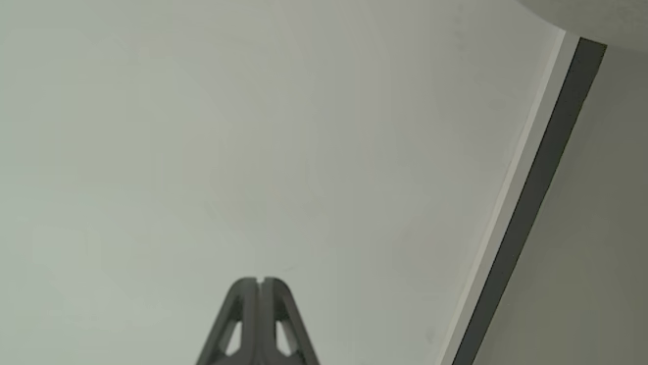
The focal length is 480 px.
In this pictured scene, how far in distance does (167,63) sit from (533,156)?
51.4 centimetres

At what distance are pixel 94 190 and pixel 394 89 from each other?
427mm

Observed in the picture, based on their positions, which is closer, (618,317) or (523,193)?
(618,317)

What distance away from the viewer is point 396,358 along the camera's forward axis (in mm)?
854

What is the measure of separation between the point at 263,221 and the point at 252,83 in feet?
0.639

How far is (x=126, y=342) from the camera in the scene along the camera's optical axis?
2.441 ft

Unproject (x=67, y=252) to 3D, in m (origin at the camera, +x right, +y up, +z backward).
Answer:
(-0.381, -0.100, -0.667)

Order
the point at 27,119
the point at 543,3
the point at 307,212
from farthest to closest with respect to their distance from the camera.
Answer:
the point at 307,212 > the point at 27,119 > the point at 543,3

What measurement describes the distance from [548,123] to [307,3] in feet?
1.198

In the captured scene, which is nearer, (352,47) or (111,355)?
(352,47)

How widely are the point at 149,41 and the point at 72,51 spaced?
0.094m

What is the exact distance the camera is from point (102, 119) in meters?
0.610

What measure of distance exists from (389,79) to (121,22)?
0.338 metres

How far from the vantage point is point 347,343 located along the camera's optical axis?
823 mm

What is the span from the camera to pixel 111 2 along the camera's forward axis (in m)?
0.565

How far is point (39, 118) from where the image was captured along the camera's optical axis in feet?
1.947

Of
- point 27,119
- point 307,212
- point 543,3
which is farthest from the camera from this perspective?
point 307,212

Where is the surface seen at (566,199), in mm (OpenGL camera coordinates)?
(343, -27, -731)

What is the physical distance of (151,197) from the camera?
660mm

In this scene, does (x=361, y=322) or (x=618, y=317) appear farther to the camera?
(x=361, y=322)

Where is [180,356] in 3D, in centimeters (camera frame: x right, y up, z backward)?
(-24.6, -29.7, -77.3)

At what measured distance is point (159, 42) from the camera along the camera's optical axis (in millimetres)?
591

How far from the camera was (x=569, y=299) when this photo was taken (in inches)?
27.23
